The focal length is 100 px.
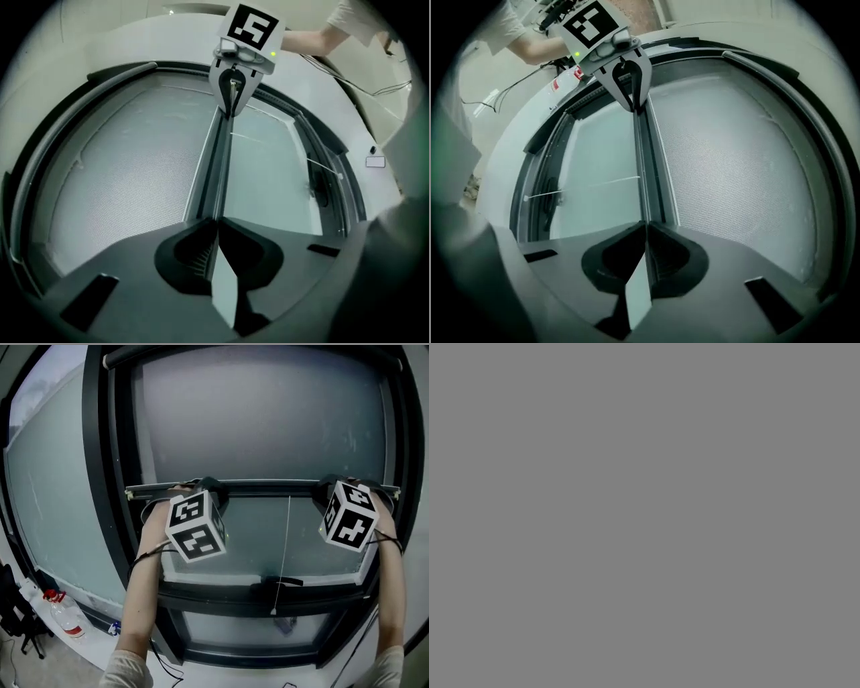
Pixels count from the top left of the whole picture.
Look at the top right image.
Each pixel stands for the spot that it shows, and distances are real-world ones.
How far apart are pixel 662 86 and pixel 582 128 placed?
0.39 meters

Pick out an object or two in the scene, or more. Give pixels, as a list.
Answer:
- bar [650,168]

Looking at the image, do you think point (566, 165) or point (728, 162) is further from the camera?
point (566, 165)

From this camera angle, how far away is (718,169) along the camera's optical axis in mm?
169

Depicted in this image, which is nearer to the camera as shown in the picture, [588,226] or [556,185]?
[588,226]

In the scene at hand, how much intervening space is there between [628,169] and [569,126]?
1.332 ft

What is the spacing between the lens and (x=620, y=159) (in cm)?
24.9

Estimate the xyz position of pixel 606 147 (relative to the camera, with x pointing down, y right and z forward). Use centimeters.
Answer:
(-7.1, -12.0, 28.5)

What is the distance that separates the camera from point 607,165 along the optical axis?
0.26 meters

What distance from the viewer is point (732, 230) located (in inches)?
4.88

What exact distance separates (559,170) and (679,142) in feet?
1.34

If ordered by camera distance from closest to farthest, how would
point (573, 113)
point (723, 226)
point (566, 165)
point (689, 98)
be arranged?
1. point (723, 226)
2. point (689, 98)
3. point (566, 165)
4. point (573, 113)

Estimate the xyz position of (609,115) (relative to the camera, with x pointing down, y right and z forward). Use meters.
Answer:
(-0.224, -0.151, 0.361)

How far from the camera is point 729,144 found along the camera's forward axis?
0.18 meters

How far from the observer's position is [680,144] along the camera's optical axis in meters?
0.21

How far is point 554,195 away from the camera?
259 millimetres

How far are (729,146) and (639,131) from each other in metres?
0.19

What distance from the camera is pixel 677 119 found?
0.799ft
